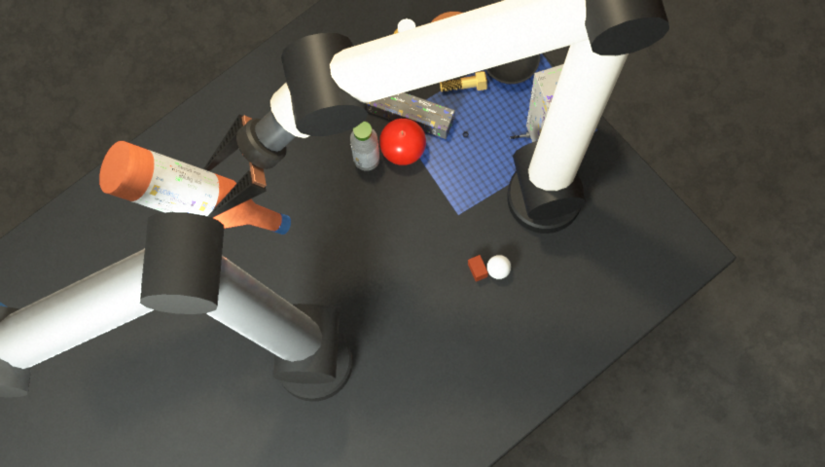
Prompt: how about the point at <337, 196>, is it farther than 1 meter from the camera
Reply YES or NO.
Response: YES

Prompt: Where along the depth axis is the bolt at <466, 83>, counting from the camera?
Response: 2.37 meters

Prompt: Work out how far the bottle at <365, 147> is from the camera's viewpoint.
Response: 2.25 meters

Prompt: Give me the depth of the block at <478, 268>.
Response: 2.27 meters

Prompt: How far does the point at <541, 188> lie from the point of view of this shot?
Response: 2.18 meters

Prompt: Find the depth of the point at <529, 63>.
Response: 2.40 meters

